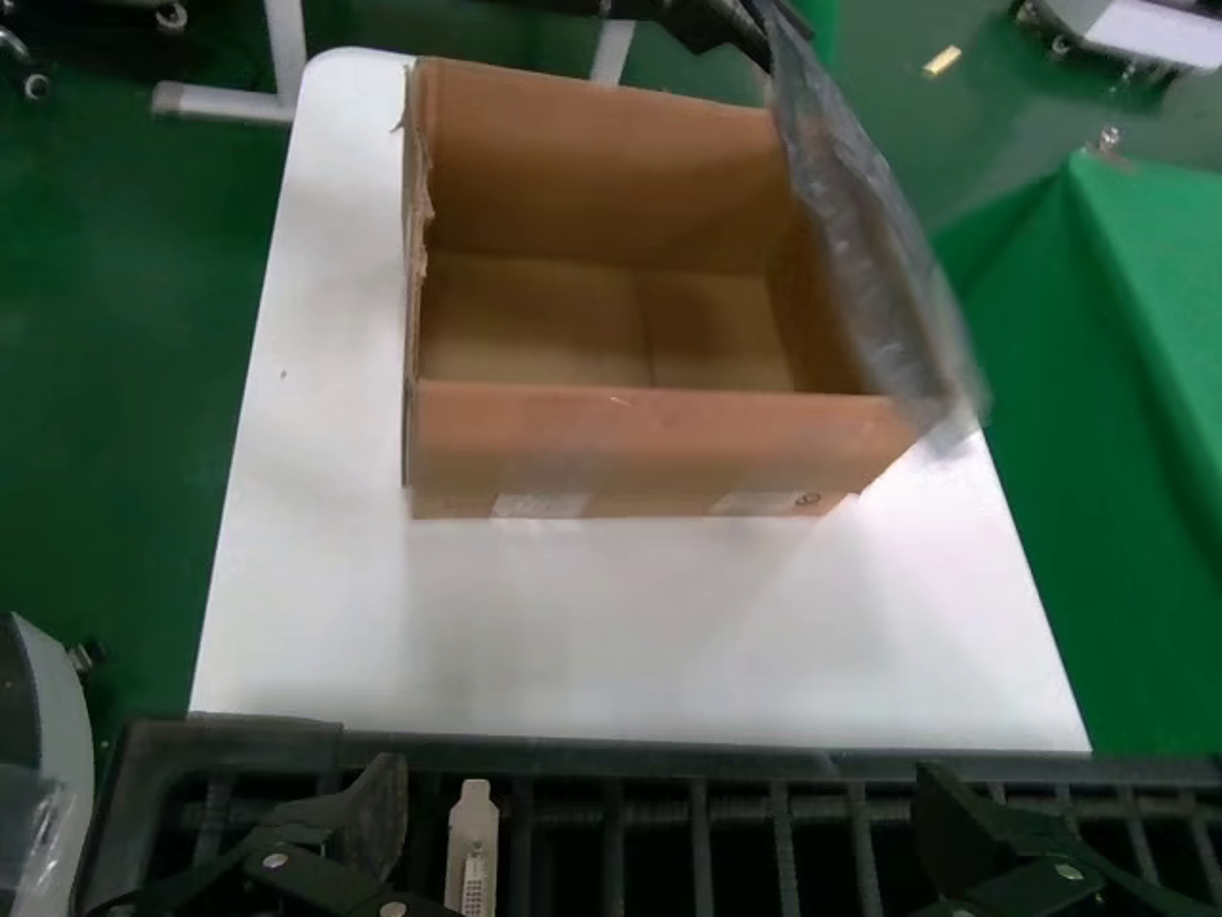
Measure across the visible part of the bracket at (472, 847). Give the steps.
Physical size ≈ 1.9 cm
Edge pixels: (447, 846), (496, 849)
Size in pixels = sqrt((496 - 447)^2 + (849 - 846)^2) = 49 px
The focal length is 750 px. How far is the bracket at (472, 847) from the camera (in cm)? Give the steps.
Depth = focal length * physical size / size in pixels = 750 * 1.9 / 49 = 29.1 cm
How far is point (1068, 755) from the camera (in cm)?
36.5
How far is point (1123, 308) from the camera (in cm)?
84.9
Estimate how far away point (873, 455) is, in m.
0.474
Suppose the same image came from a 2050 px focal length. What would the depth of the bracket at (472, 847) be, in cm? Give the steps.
Depth = focal length * physical size / size in pixels = 2050 * 1.9 / 49 = 79.5 cm
